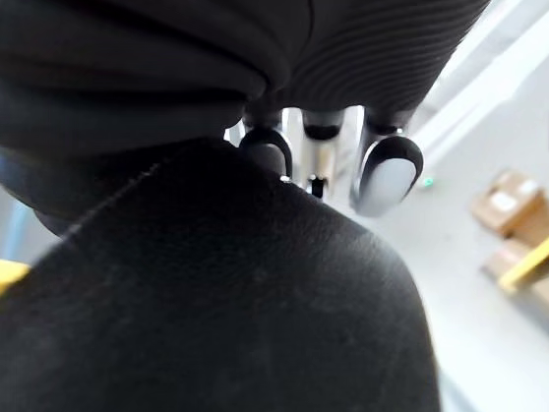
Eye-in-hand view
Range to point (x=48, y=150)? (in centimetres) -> roughly 5.2 cm
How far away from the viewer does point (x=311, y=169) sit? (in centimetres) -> roughly 13.5 cm
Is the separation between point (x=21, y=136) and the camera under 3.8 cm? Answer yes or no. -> no
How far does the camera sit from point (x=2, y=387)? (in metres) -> roughly 0.033 m
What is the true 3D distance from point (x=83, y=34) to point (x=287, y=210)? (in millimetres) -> roughly 41 mm
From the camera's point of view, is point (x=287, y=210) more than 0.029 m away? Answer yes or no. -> yes
